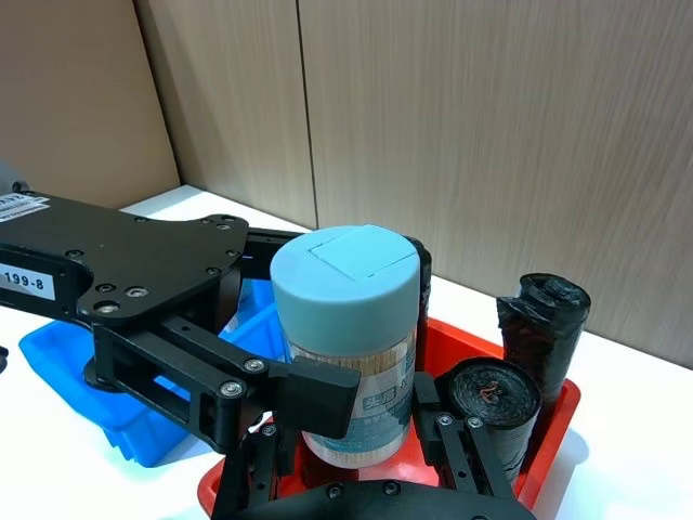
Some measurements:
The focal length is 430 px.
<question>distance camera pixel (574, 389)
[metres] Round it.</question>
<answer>About 0.33 metres.</answer>
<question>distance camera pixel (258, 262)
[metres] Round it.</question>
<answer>About 0.18 metres.</answer>
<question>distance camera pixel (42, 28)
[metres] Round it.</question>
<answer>About 0.65 metres.</answer>
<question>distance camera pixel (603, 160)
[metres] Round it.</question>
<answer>About 0.40 metres.</answer>
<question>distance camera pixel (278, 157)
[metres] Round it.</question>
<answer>About 0.70 metres.</answer>
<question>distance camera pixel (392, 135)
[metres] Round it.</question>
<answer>About 0.54 metres.</answer>
